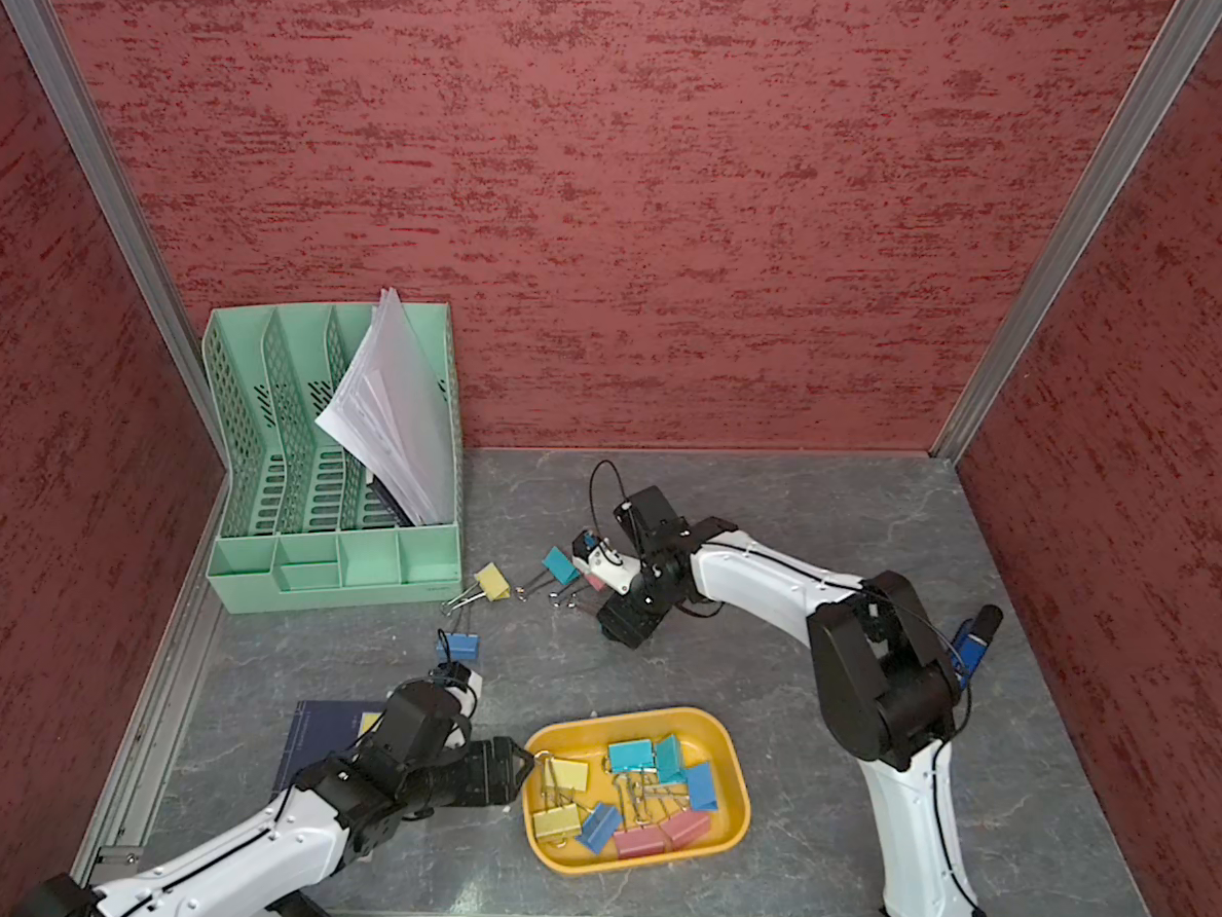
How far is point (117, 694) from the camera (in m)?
0.956
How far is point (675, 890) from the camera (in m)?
0.817
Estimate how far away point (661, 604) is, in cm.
88.6
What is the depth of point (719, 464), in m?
1.224
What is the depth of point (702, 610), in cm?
104.7
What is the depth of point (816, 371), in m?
1.149
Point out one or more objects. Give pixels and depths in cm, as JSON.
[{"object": "pink binder clip back", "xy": [647, 840], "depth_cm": 84.5}, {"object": "olive yellow binder clip", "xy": [563, 775], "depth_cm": 86.7}, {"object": "teal white binder clip", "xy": [625, 758], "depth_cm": 89.1}, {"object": "teal binder clip", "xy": [670, 750], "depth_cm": 88.6}, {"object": "yellow binder clip", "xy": [552, 820], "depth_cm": 83.5}, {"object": "pink binder clip", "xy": [687, 829], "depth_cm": 83.1}]
